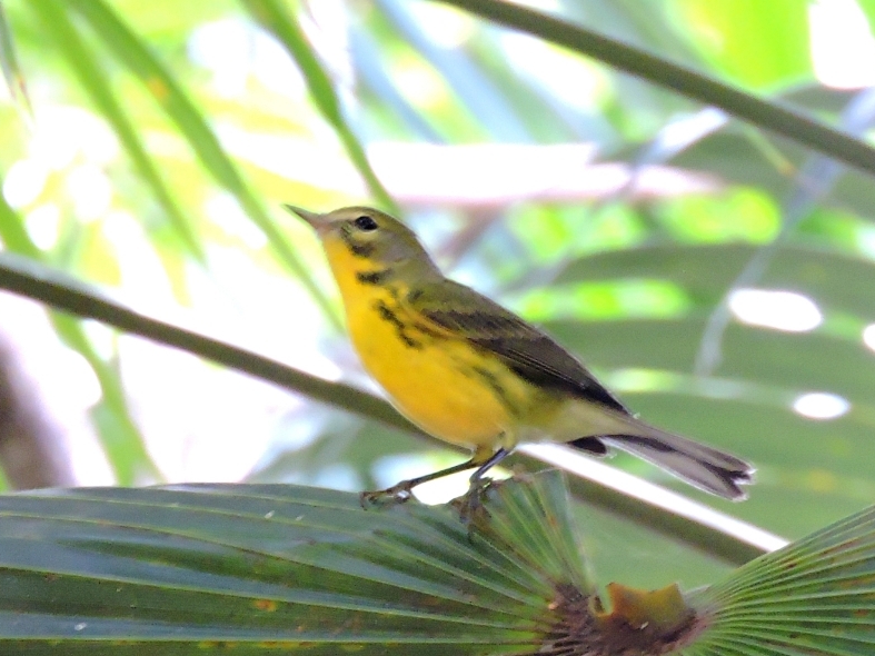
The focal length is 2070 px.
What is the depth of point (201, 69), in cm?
51.4
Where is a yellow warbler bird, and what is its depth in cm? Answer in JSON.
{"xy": [481, 366], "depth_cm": 43.0}
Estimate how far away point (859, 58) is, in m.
0.520
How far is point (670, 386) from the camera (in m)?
0.475
